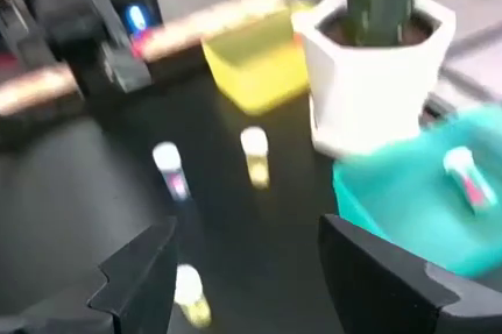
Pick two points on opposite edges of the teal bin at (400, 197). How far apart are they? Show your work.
Physical size ≈ 13.4 cm
Edge pixels: (440, 124), (497, 265)
Size in the image = √((497 − 440)² + (265 − 124)²) = 152 px
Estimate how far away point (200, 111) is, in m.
0.537
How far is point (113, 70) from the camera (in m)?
0.582
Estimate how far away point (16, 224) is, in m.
0.451
